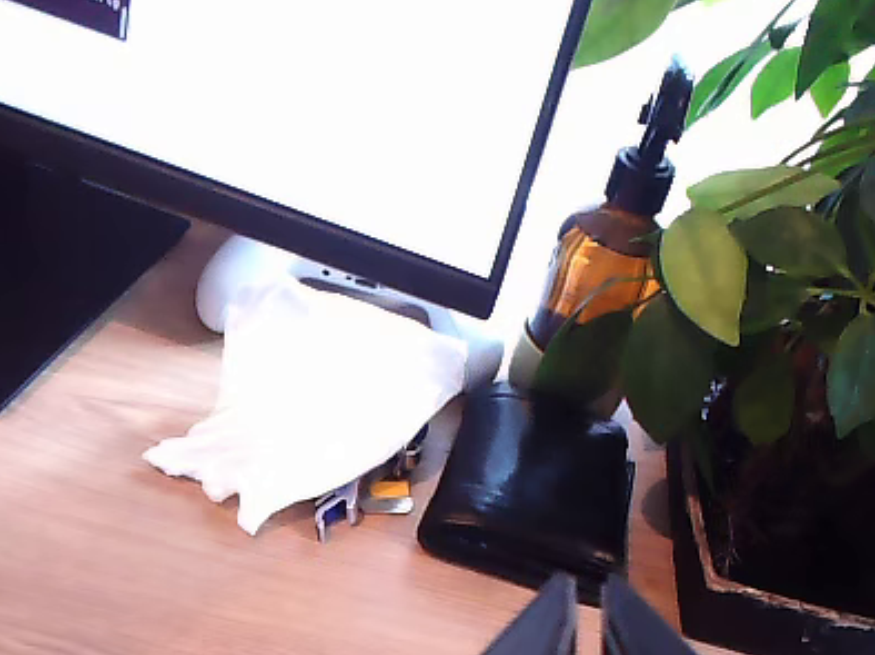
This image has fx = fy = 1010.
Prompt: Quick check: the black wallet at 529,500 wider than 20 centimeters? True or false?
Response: false

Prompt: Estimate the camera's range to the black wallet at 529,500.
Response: In camera coordinates, the black wallet at 529,500 has a depth of 46 centimeters.

